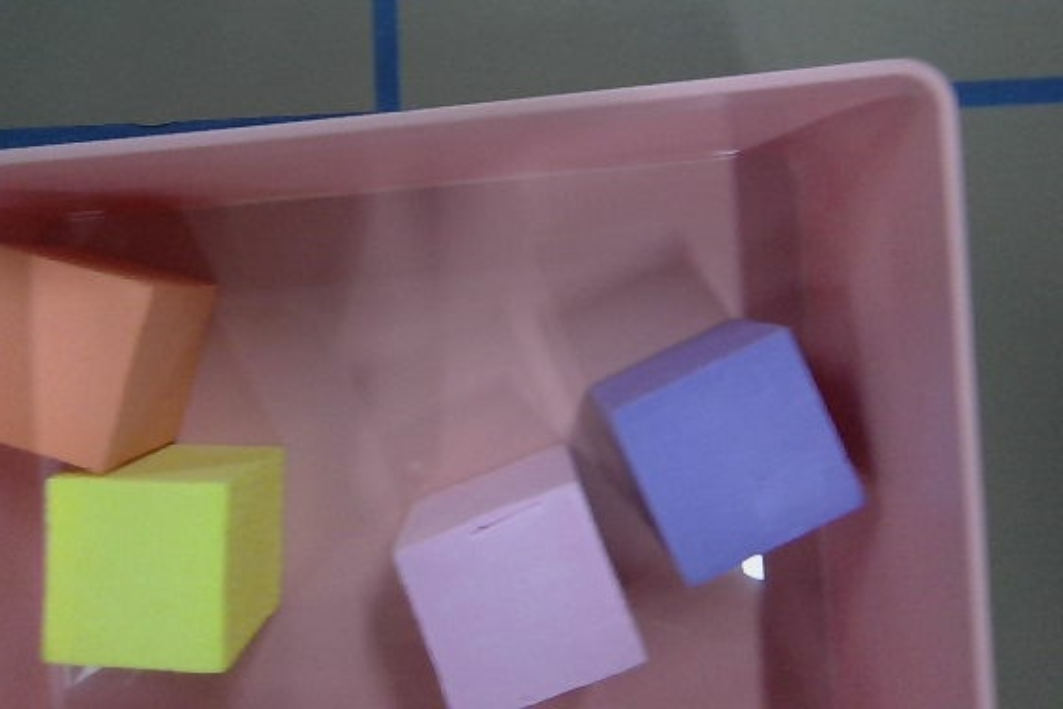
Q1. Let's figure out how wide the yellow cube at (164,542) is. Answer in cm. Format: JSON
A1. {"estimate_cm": 8.4}

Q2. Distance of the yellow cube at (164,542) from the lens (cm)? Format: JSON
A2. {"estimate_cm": 27.8}

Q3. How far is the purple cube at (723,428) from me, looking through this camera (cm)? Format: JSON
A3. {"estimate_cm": 27.0}

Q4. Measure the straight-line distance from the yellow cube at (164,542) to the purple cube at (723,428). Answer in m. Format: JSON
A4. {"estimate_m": 0.179}

